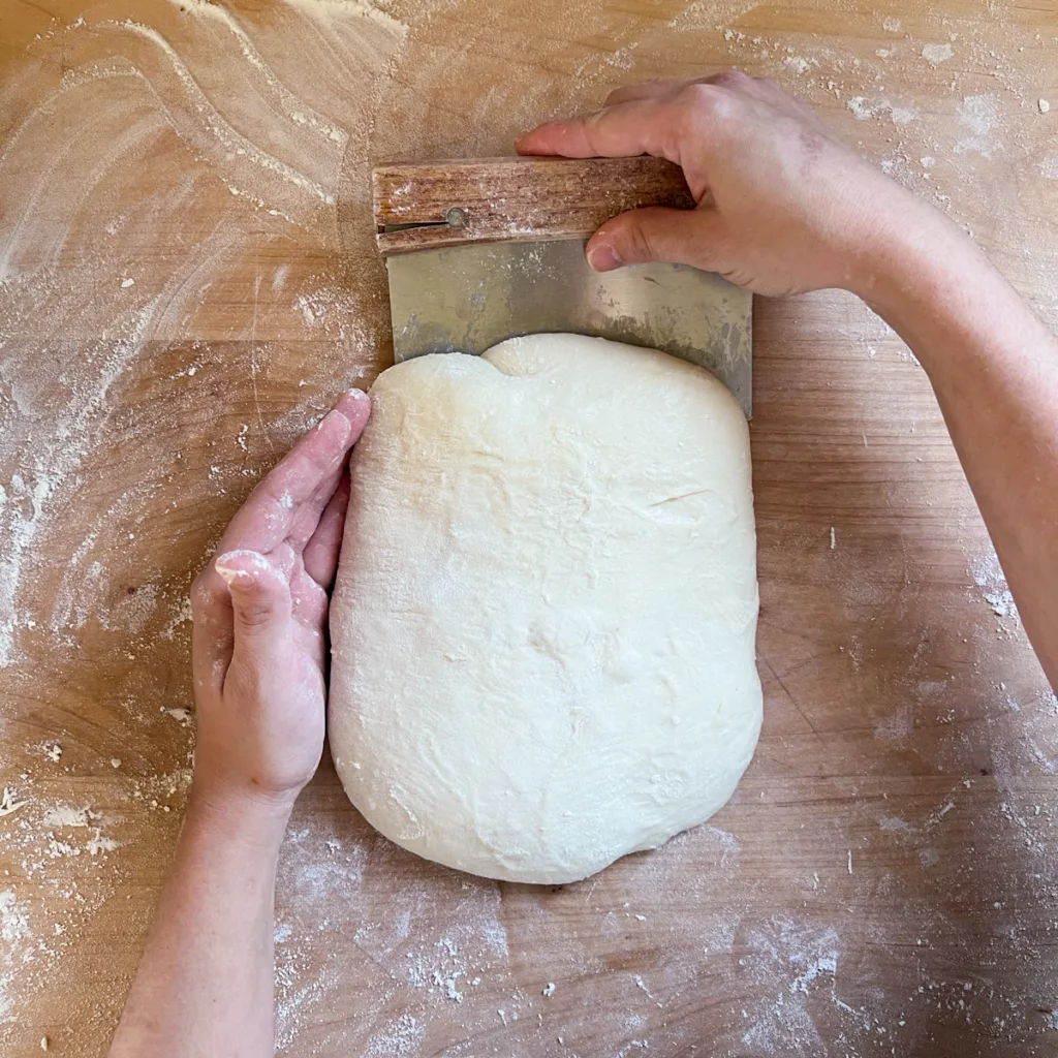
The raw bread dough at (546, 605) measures 170 millimetres across.
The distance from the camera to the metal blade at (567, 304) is 503 millimetres.
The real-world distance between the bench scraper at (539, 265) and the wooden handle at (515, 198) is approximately 30 millimetres.
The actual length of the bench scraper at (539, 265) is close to 162 millimetres.
